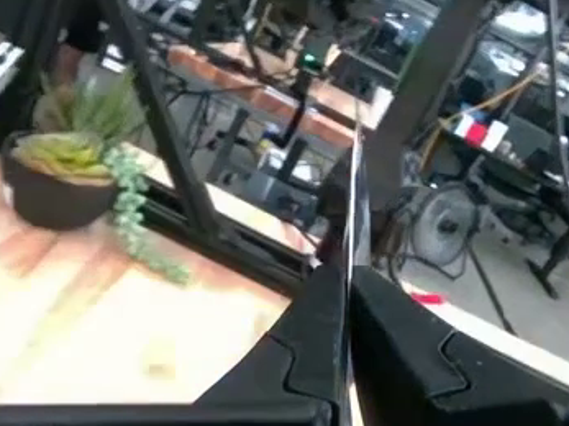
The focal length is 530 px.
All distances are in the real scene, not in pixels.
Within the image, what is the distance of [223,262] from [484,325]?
358mm

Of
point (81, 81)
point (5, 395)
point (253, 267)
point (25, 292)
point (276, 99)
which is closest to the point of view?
point (5, 395)

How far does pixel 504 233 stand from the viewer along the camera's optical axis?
387.8cm

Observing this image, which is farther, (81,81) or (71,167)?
(81,81)

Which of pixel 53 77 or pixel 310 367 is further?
pixel 53 77

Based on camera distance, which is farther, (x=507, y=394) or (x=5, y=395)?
(x=5, y=395)

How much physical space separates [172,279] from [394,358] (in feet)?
1.371

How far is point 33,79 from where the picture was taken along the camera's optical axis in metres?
0.501

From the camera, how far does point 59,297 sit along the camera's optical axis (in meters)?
0.389

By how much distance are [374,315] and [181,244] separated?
0.458 metres

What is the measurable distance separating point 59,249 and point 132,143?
0.110m

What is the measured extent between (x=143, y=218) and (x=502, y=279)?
11.247 feet

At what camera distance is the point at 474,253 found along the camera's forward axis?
12.342ft

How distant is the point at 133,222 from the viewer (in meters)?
0.472

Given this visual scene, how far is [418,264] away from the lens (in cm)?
310.0

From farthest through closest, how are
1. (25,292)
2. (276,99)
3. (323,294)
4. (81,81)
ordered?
1. (276,99)
2. (81,81)
3. (25,292)
4. (323,294)

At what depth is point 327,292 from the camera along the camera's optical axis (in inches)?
3.59

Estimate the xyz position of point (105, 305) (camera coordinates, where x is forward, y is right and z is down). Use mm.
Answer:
(404, -133, 69)

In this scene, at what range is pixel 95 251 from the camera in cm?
45.7

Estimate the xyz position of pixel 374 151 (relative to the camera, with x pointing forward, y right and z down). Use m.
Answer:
(0.479, 0.081, -0.055)

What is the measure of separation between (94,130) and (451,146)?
3325 millimetres

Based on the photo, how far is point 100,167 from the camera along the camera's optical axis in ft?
1.461

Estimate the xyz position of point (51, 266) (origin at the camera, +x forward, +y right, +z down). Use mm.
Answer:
(414, -177, 41)
